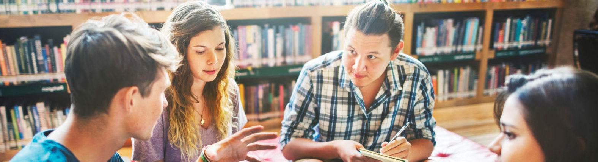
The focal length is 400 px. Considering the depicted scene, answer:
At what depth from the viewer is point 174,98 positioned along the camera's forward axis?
140 cm

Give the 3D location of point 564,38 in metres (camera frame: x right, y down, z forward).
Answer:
(2.35, -0.38, 3.57)

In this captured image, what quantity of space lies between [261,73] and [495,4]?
6.45 ft

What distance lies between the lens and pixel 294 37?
109 inches

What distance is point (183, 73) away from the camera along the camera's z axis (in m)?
1.41

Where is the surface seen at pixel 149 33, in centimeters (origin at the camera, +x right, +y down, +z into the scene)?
(-35, -11, 96)

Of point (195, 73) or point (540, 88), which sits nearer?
point (540, 88)

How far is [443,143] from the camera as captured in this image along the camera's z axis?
6.57 ft

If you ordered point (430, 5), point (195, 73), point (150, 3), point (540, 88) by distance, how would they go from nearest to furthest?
1. point (540, 88)
2. point (195, 73)
3. point (150, 3)
4. point (430, 5)

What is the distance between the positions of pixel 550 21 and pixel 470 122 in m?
1.28

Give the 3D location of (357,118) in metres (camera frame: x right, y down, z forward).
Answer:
(0.23, 0.15, 1.61)

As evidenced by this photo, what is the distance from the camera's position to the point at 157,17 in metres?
2.39

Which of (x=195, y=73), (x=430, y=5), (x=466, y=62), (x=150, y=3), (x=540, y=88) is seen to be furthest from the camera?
(x=466, y=62)

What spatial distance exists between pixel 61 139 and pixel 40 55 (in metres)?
1.71

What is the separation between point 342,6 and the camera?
2781mm

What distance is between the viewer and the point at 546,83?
822 mm

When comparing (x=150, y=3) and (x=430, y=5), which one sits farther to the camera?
(x=430, y=5)

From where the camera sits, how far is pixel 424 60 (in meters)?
3.14

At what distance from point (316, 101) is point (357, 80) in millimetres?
224

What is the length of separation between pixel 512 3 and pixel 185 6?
285 centimetres

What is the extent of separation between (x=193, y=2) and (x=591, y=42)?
2605mm

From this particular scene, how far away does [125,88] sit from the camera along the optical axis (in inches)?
35.6

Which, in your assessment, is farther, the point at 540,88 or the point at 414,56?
the point at 414,56
